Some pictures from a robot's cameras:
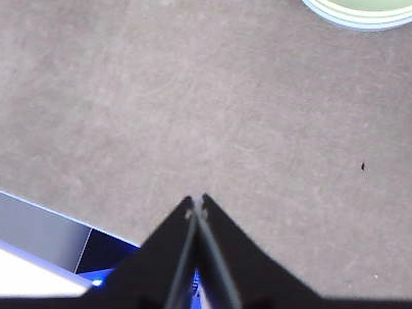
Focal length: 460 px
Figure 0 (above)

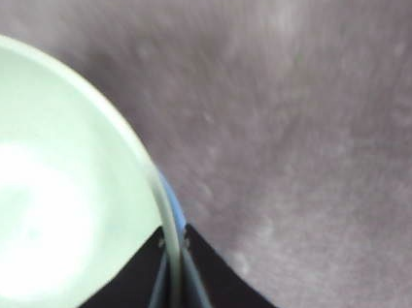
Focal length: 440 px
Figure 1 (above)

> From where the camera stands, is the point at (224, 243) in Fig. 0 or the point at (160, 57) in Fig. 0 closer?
the point at (224, 243) in Fig. 0
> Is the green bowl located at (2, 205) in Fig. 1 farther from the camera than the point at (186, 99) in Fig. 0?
no
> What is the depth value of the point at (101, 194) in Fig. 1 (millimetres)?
around 166 mm
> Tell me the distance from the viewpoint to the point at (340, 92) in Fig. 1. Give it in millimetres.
around 219 mm
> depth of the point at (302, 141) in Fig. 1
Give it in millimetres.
around 218 mm
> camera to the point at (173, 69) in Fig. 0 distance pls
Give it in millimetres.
around 420 mm
